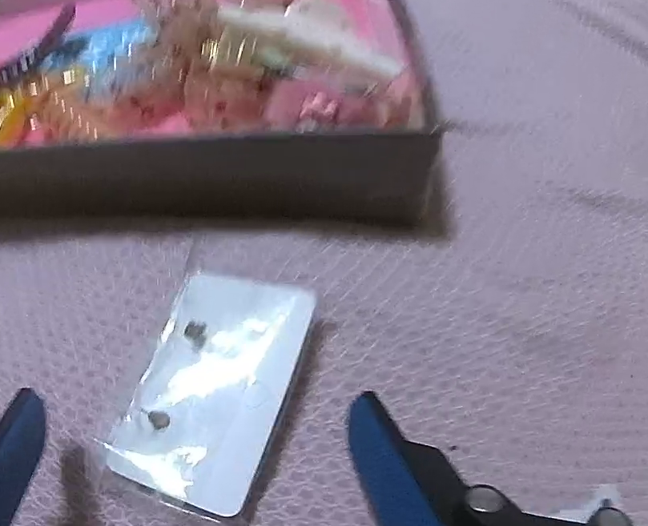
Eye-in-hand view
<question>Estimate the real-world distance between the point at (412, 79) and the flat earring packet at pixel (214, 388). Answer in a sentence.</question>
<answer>As the crow flies, the point at (412, 79) to the flat earring packet at pixel (214, 388) is 131 mm.</answer>
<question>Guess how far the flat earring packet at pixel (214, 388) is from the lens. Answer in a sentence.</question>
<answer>The photo places the flat earring packet at pixel (214, 388) at a depth of 121 mm.</answer>
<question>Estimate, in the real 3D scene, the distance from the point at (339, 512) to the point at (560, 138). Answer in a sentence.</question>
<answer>A straight line from the point at (339, 512) to the point at (560, 138) would be 177 mm long.</answer>
